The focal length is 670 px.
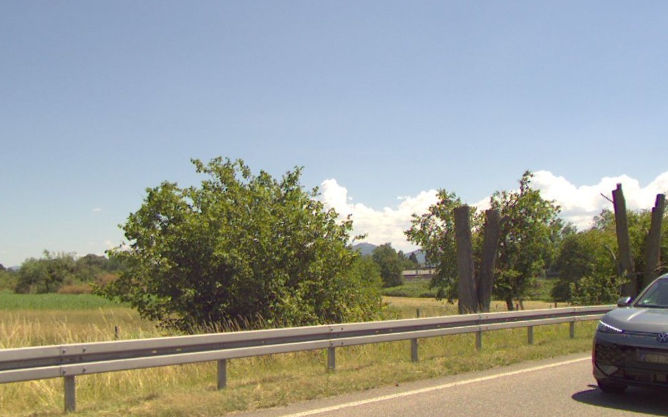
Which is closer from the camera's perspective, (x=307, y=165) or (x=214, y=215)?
(x=214, y=215)

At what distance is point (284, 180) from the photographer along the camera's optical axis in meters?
15.5

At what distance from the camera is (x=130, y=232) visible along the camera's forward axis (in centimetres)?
1347

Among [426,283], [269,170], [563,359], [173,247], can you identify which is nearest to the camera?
[563,359]

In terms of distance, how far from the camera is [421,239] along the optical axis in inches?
1926

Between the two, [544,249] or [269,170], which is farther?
[544,249]

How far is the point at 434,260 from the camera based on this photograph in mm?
47040

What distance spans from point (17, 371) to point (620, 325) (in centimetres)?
705

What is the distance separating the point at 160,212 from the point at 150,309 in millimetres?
2289

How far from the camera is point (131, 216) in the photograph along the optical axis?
1347 centimetres

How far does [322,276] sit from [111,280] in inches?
212

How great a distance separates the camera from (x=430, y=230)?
48.4 metres

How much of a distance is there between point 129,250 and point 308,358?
539 cm

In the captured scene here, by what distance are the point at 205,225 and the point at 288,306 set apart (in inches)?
93.5

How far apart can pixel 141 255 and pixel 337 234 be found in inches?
227

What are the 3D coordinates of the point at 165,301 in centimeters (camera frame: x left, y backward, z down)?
(326, -1255, 173)

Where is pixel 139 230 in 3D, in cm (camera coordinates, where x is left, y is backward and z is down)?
(453, -1512, 47)

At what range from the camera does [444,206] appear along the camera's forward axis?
148ft

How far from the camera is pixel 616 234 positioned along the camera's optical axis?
42.9m

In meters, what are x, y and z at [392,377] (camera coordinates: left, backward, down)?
(-0.77, -9.00, 2.19)

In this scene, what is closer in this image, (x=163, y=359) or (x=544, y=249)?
(x=163, y=359)

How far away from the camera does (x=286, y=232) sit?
52.3 feet

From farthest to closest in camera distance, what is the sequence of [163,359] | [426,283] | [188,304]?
[426,283] → [188,304] → [163,359]
